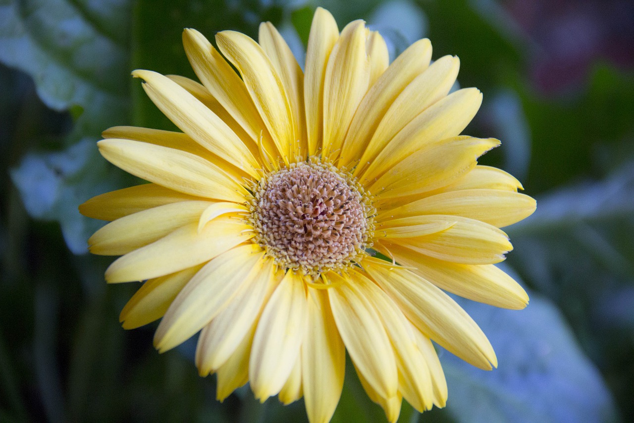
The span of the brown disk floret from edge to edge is 2.4cm.
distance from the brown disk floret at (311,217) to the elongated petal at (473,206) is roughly 3.8cm
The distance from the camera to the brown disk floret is 15.4cm.
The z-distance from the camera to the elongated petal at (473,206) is 13.1cm.
